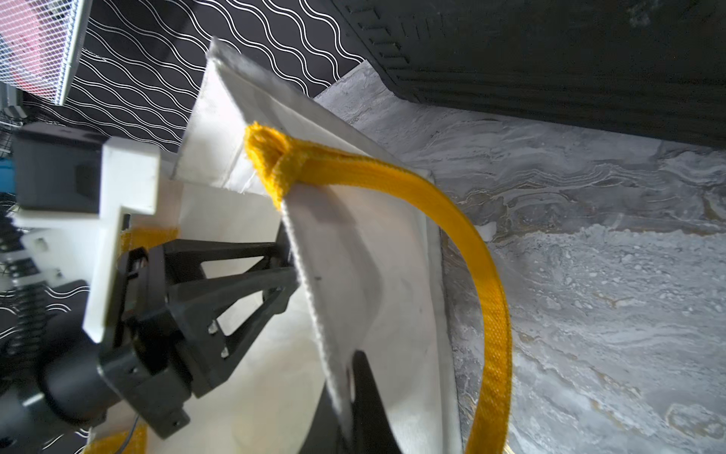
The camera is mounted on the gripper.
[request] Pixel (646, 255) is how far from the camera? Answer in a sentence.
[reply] Pixel (646, 255) is at a depth of 17.8 centimeters.
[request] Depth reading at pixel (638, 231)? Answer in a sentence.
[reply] From the lens, pixel (638, 231) is about 18.3 centimeters away.
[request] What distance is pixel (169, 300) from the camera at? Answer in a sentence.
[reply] Measured from the camera, pixel (169, 300) is 13.6 centimeters away.
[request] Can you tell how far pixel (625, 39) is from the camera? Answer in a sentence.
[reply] The z-distance from the camera to pixel (625, 39) is 13.1 centimeters.
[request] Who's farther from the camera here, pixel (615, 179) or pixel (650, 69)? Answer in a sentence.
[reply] Out of pixel (615, 179) and pixel (650, 69), the one further from the camera is pixel (615, 179).
